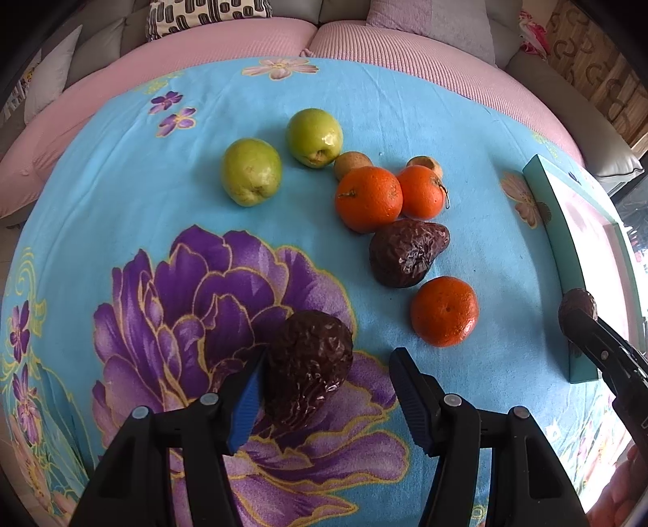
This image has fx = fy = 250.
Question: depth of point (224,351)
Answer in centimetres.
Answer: I'd estimate 10.9cm.

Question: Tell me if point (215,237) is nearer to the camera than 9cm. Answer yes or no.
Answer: no

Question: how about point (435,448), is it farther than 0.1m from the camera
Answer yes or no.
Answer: no

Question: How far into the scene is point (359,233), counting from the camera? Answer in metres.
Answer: Estimated at 0.141m.

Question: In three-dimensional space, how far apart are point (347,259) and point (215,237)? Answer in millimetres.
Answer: About 75mm.

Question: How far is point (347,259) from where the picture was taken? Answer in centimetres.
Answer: 13.4cm.

